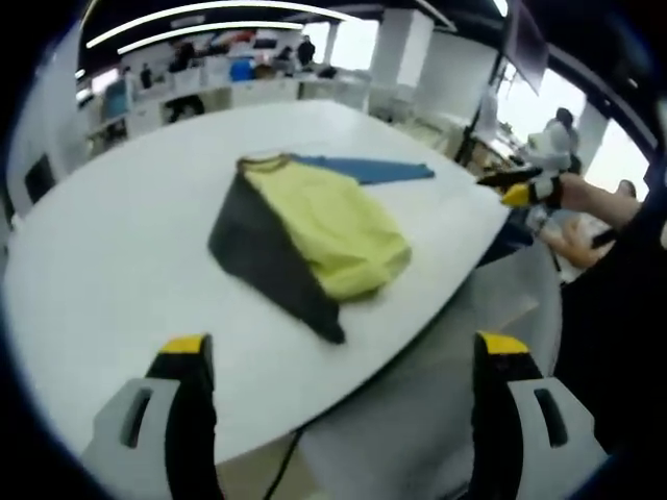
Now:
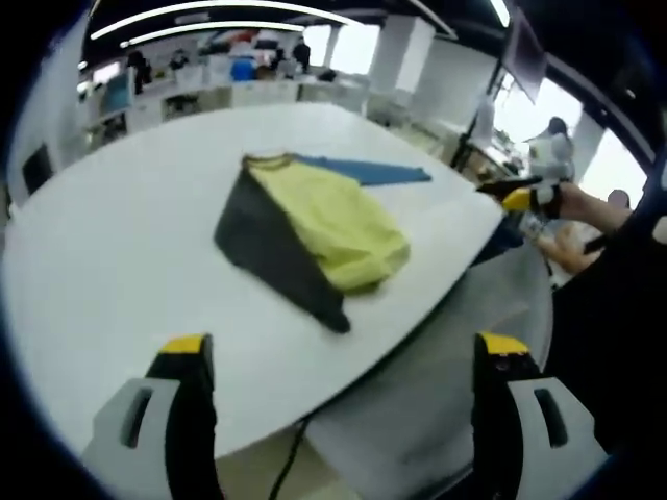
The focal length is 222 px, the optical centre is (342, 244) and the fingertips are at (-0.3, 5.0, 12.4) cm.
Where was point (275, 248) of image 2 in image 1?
[269, 255]
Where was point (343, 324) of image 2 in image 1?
[338, 335]
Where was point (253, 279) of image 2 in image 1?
[247, 288]
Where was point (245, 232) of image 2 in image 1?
[239, 239]
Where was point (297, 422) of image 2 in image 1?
[291, 433]
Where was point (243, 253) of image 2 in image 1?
[237, 261]
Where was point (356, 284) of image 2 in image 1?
[353, 293]
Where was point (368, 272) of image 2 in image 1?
[364, 280]
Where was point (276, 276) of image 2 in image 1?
[270, 285]
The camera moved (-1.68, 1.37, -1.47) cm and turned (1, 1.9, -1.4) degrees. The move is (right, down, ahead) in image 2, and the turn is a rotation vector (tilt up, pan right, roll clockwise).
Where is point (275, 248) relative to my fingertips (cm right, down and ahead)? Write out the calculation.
Same point in image 1: (269, 255)
Lens distortion: small
With the camera's turn undone = (269, 255) rotated by (-1, -1.9, 1.4) degrees = (260, 257)
Shift in x = 260 - 275 = -15 px
Pixels from centre = 260 - 342 = -82 px
Depth = (focal length × move right - pixels from centre × move ahead) / shift = (222 × (-1.68) - (-82) × (-1.47)) / (-15) = (-372.96 - 120.54) / (-15) = -493.5 / (-15) = 32.9 cm
Right of the camera ≈ -10.2 cm
Down from the camera ≈ 0.6 cm
From the fingertips = (right, down, depth) - fingertips = (-10.2, 0.6, 32.9) - (-0.3, 5.0, 12.4) = (-9.9, -4.4, 20.5) cm
Would closing now pinch that exact spot? no
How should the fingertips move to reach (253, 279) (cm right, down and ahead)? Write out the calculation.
Same point in image 1: (247, 288)
Lens distortion: too large to triangulate
Depth by eye ≈ 29.1 cm
Right of the camera ≈ -12.4 cm
Down from the camera ≈ 5.0 cm
From the fingertips = (right, down, depth) - fingertips = (-12.4, 5.0, 29.1) - (-0.3, 5.0, 12.4) = (-12.1, 0.0, 16.7) cm
Would closing now pinch that exact spot? no
